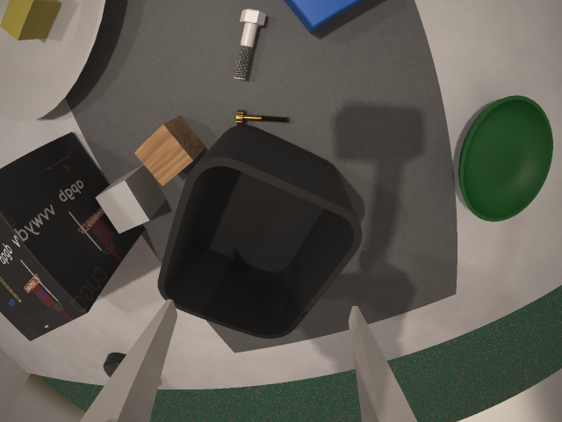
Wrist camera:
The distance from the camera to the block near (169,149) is 16 cm.
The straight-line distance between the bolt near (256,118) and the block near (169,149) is 6 cm.
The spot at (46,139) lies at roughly 18 cm from the camera.
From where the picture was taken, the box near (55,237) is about 14 cm away.
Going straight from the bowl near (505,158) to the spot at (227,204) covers 22 cm.
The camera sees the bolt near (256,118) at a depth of 17 cm.
